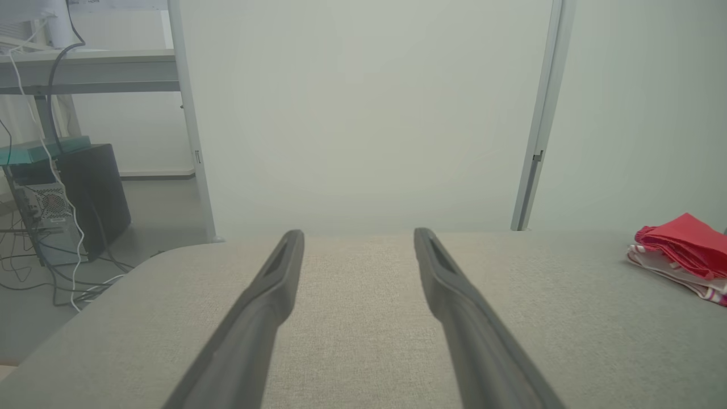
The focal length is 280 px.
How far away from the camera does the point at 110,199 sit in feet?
4.59

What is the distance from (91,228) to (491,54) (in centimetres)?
170.1

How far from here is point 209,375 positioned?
5.3cm

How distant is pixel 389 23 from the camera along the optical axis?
69.9cm

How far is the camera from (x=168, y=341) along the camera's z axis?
296mm

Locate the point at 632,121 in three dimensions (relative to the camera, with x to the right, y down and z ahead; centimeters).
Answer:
(85.7, -30.3, 84.9)

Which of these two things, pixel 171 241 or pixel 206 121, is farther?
pixel 171 241

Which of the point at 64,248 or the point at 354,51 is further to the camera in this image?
the point at 64,248

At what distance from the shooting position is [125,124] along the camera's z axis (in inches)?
96.12

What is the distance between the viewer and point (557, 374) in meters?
0.26

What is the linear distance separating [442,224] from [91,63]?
1.10m

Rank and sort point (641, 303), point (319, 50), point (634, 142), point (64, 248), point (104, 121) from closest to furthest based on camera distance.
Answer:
point (641, 303)
point (319, 50)
point (634, 142)
point (64, 248)
point (104, 121)

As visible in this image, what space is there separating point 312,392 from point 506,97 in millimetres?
871

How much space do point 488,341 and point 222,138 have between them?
84.9 centimetres

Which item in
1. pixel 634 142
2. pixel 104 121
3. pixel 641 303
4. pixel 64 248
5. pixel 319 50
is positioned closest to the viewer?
pixel 641 303

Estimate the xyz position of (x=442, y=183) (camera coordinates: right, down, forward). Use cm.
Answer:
(24.7, -10.1, 86.7)

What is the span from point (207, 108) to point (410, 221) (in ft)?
2.18

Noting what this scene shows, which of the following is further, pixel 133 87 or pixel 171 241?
pixel 171 241

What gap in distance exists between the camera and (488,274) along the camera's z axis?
1.364ft

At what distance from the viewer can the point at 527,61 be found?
0.76 m

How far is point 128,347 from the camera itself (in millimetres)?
289

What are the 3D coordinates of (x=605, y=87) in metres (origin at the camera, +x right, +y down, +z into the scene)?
(0.726, -0.388, 0.804)

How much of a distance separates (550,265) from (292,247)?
481mm
